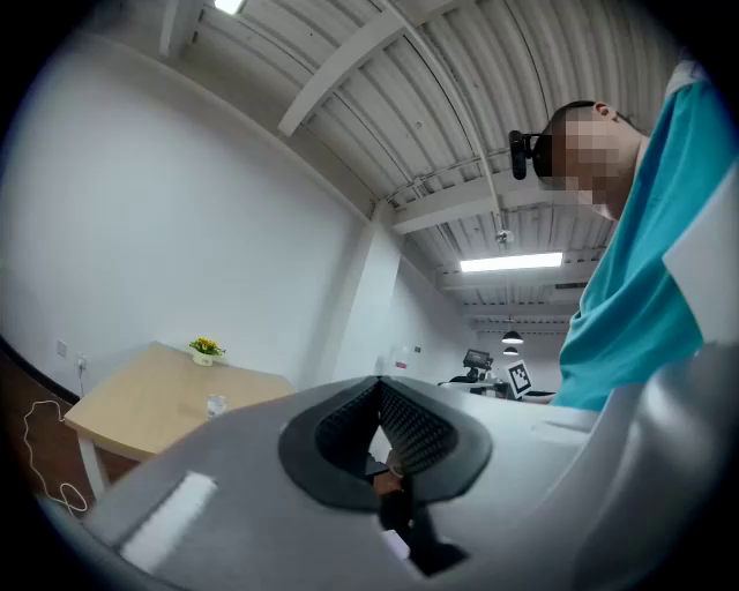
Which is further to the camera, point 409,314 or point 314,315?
point 409,314

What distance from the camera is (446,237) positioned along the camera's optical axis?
2.322m

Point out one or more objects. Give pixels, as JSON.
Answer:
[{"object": "cup", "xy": [217, 404]}, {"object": "table", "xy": [139, 404]}]

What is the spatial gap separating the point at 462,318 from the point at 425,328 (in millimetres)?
2266

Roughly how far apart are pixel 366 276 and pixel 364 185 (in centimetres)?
109.6

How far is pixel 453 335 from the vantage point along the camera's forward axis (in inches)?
160.26

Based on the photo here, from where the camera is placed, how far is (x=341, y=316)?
1.540m

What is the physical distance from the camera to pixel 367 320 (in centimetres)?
162.9

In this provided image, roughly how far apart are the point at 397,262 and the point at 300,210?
1195 millimetres

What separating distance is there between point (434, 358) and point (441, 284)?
1504 millimetres

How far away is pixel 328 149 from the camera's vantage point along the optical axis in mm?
1422

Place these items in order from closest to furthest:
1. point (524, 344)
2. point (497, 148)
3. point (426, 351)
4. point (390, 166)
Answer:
point (497, 148) → point (390, 166) → point (426, 351) → point (524, 344)

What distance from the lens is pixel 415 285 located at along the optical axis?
279.2cm

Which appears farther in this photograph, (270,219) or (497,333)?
(497,333)

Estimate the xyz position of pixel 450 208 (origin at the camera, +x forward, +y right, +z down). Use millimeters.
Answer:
(1500, 761, -814)

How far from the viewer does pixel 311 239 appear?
144.9 cm

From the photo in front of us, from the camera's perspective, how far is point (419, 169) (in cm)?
151.1

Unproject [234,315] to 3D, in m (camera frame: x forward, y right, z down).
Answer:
(1.006, -0.923, 0.154)
